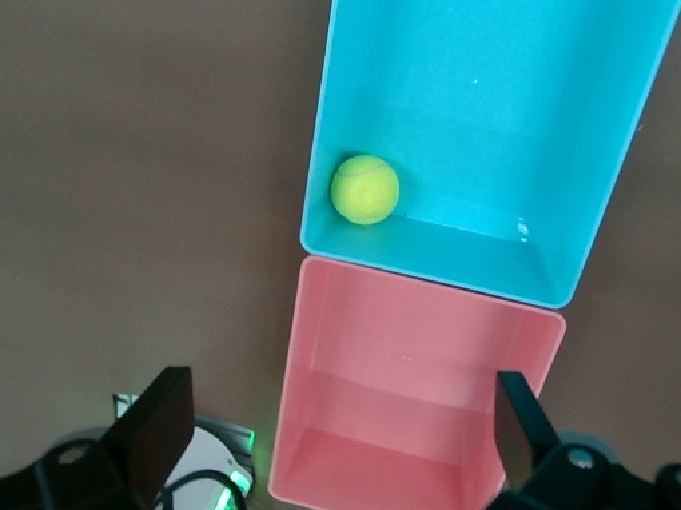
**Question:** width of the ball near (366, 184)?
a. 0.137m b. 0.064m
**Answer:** b.

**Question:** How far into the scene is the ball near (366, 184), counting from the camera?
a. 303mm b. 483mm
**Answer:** b.

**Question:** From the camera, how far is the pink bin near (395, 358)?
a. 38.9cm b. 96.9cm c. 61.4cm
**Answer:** c.

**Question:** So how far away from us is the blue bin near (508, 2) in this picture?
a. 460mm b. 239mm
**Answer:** a.

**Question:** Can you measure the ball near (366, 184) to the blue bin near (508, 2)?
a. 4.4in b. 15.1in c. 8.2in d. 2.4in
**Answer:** c.

